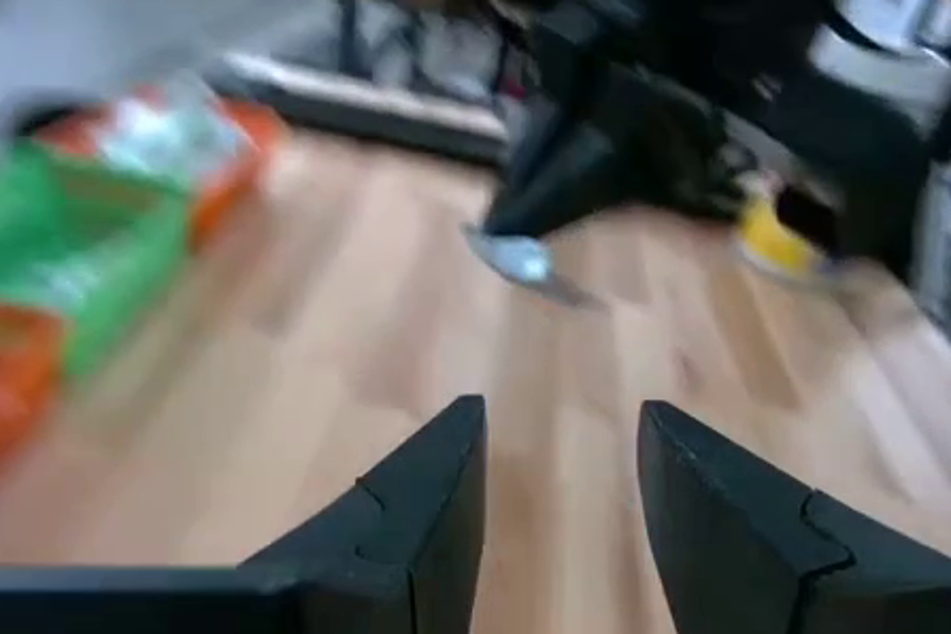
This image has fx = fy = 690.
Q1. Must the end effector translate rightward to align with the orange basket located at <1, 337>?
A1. no

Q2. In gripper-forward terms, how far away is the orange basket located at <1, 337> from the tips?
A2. It's 8 inches.

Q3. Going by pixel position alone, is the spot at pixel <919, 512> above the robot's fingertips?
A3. No.

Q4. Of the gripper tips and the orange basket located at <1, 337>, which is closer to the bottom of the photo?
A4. The gripper tips are closer to the bottom edge than the orange basket located at <1, 337>.

